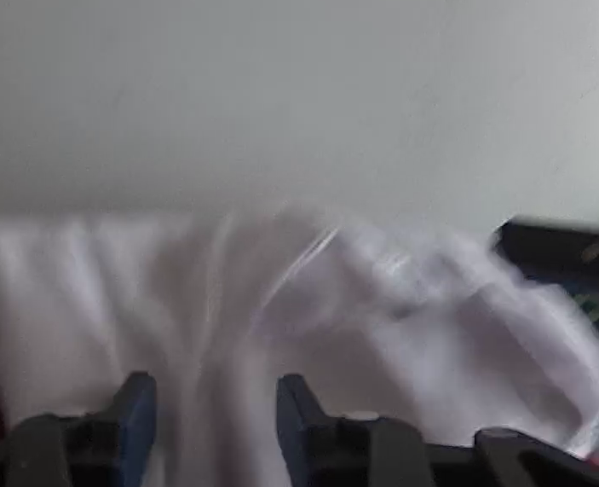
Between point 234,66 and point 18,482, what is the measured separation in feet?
0.736

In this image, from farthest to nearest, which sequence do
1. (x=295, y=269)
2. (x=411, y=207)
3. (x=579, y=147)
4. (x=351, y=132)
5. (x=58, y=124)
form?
(x=579, y=147) > (x=411, y=207) > (x=351, y=132) > (x=58, y=124) > (x=295, y=269)

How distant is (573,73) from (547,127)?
41mm

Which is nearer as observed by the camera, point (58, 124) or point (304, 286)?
point (304, 286)

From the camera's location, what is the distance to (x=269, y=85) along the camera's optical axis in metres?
0.285

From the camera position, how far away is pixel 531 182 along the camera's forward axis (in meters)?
0.423

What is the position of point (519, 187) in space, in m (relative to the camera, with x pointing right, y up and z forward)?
(0.153, 0.038, 0.421)

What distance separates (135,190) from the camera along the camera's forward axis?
11.08 inches

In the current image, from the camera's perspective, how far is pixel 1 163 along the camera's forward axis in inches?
9.57

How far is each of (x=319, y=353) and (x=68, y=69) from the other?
15.3 centimetres

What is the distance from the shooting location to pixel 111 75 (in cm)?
24.6

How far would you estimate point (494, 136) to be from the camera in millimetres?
378

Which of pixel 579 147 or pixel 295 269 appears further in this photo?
pixel 579 147

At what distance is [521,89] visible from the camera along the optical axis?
0.369m

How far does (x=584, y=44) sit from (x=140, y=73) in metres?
0.289

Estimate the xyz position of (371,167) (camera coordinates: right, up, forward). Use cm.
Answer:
(3.9, 4.1, 34.3)

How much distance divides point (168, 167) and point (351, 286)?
0.132 meters

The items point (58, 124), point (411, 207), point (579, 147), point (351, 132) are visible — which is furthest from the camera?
point (579, 147)

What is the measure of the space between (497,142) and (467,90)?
5.2cm

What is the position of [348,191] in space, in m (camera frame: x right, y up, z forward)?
(0.027, 0.028, 0.345)

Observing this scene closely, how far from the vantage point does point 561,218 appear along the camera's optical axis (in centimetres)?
47.0

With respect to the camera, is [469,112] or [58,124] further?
[469,112]

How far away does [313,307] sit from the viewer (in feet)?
0.580
